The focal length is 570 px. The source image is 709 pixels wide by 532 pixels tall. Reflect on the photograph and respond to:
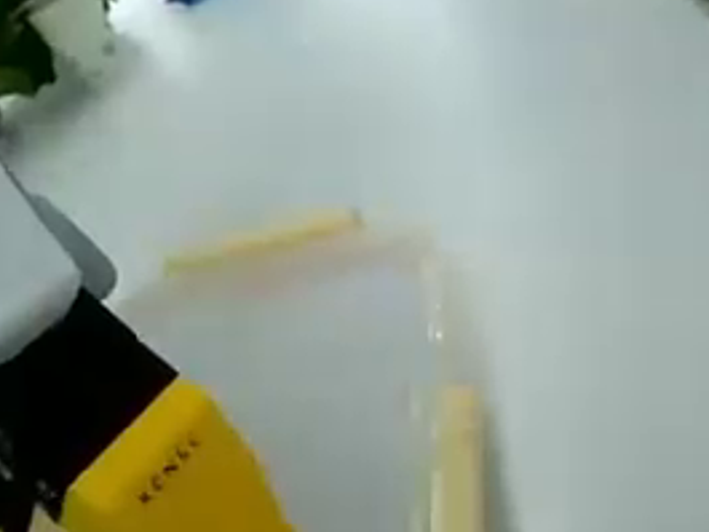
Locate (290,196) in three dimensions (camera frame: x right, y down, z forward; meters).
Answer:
(-0.033, -0.036, 0.293)

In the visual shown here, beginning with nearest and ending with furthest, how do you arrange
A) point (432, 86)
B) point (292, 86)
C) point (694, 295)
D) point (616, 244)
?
point (694, 295) → point (616, 244) → point (432, 86) → point (292, 86)

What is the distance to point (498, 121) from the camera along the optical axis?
0.272 metres

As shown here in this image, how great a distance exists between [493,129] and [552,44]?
0.276 feet

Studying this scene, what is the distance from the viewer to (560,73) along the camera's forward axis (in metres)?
0.280

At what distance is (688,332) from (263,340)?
0.168m

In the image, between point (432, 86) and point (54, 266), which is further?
point (432, 86)

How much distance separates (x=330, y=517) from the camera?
176mm

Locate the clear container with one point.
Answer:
(303, 461)

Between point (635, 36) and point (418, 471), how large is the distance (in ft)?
0.869

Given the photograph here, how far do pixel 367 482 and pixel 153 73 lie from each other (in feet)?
1.508

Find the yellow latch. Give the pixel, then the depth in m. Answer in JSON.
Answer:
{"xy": [458, 487], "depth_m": 0.161}

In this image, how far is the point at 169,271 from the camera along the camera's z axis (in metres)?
0.291

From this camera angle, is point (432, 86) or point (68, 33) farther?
point (68, 33)

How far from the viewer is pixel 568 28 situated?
11.98 inches

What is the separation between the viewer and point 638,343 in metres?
0.176

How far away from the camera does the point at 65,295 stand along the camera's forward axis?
6.8 cm

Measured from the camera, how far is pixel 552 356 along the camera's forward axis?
0.185 meters

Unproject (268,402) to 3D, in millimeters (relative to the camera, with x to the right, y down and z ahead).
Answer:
(-33, 53, 215)
